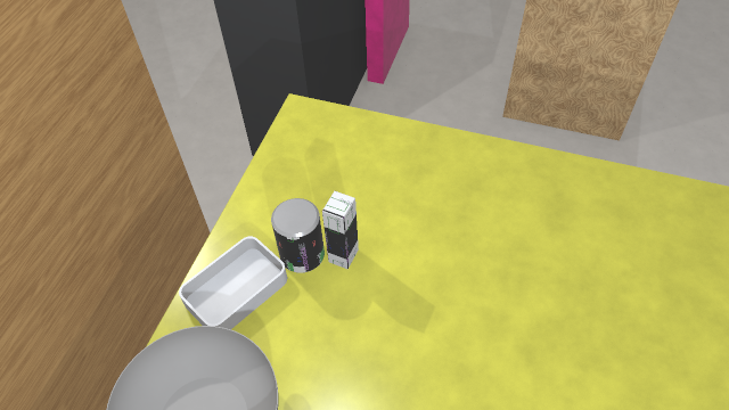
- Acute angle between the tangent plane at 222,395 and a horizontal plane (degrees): 0°
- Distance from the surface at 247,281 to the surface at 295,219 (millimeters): 144 millimetres
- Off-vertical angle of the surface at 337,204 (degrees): 90°
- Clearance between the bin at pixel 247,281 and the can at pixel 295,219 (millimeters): 6 millimetres
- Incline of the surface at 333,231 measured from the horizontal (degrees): 90°
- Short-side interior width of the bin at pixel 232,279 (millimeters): 89 millimetres
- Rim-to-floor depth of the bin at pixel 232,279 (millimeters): 31 millimetres
